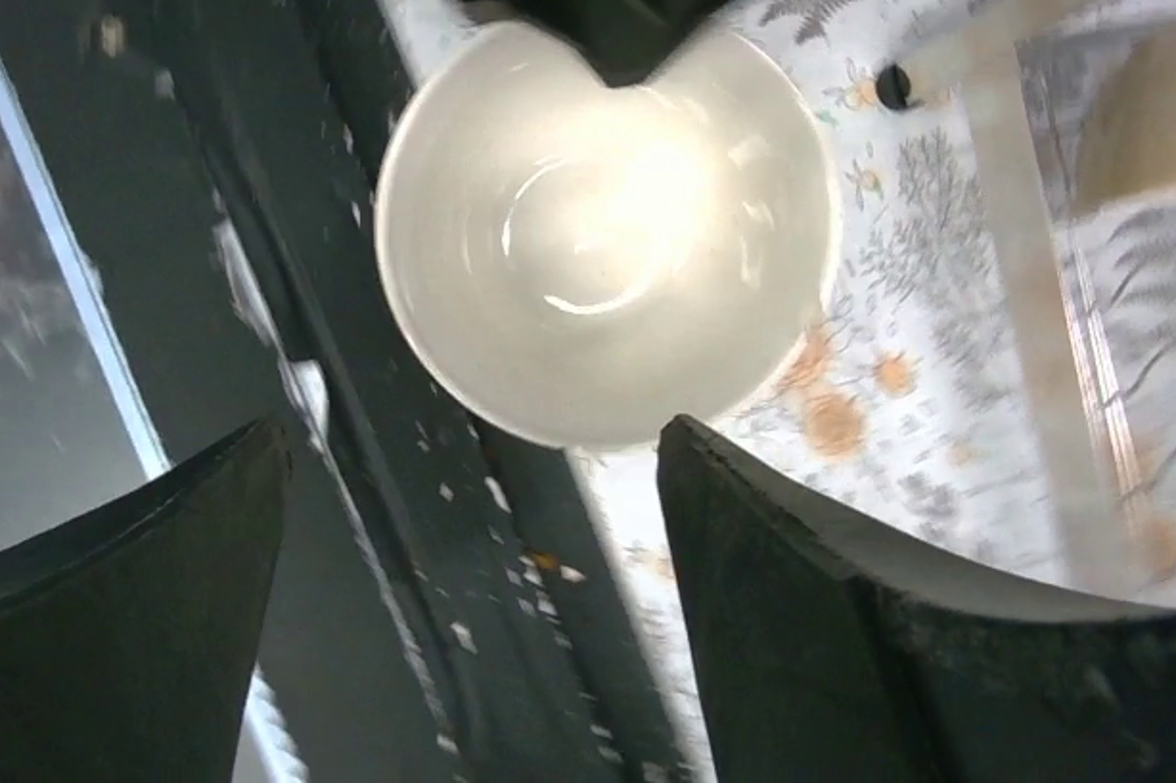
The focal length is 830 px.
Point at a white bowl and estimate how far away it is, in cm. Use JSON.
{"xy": [611, 219], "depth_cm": 26.0}
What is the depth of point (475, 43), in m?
0.20
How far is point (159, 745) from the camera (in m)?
0.09
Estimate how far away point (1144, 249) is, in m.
0.40
